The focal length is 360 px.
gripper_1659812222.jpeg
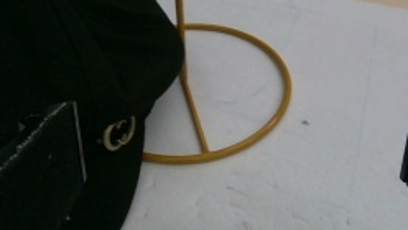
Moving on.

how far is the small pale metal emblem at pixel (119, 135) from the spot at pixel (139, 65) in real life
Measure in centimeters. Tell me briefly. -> Roughly 4.1 centimeters in a straight line.
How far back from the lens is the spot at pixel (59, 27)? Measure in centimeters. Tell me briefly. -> The camera is 16.0 centimeters from the spot at pixel (59, 27).
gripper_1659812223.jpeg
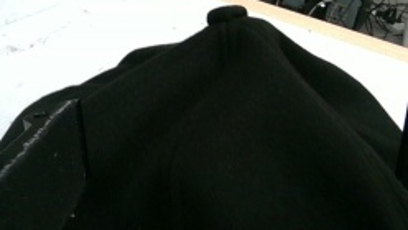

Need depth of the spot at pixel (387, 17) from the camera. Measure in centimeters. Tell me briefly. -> I'd say 178.6 centimeters.
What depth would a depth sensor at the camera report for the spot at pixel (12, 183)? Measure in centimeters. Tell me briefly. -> Its depth is about 6.2 centimeters.
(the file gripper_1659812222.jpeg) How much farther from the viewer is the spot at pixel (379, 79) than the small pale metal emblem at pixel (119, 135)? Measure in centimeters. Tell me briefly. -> 8.1 centimeters more distance.
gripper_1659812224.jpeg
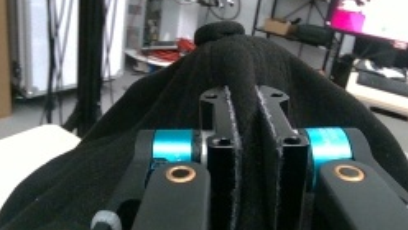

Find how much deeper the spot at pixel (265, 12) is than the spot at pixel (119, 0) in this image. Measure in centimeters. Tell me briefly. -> 100.9 centimeters behind.
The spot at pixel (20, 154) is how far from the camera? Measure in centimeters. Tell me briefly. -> Around 69.4 centimeters.
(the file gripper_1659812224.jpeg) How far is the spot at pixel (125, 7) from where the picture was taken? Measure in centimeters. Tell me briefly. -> About 235.7 centimeters from the camera.
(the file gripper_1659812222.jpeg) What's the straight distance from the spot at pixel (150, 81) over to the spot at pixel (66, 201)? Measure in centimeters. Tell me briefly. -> Roughly 11.5 centimeters.
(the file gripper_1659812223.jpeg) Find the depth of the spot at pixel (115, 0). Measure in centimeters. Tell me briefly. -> It's 42.9 centimeters away.
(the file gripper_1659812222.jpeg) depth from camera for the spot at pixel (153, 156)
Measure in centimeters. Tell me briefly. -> Close to 21.8 centimeters.
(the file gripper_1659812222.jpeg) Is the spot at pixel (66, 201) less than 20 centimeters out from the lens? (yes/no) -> yes
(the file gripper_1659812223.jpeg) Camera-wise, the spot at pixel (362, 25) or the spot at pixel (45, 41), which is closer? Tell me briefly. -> That would be the spot at pixel (45, 41).
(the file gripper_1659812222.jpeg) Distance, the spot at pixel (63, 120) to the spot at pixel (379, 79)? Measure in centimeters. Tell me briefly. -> I'd say 25.1 centimeters.
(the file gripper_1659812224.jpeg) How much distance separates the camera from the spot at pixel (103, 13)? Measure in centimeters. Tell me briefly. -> The depth is 140.1 centimeters.
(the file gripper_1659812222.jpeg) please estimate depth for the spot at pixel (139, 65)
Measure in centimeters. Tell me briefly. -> Estimated at 19.9 centimeters.
